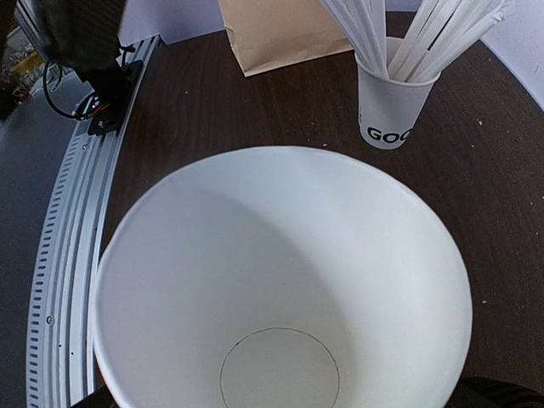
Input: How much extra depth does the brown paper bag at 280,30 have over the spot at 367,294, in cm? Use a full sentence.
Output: Behind the spot at 367,294, at a greater camera distance, sits the brown paper bag at 280,30, by 27.4 cm.
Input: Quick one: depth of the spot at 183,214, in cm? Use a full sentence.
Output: The spot at 183,214 has a depth from the camera of 8.7 cm.
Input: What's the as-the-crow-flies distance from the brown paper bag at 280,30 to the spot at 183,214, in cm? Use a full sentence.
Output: The 3D distance between the brown paper bag at 280,30 and the spot at 183,214 comes to 38.7 cm.
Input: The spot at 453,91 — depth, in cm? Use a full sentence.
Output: In camera coordinates, the spot at 453,91 has a depth of 36.5 cm.
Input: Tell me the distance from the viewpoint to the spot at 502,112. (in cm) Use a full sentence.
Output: The range from the camera to the spot at 502,112 is 33.6 cm.
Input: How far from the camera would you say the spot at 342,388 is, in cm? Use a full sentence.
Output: Along the camera's viewing axis, the spot at 342,388 is 11.0 cm out.
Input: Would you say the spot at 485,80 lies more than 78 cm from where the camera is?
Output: no
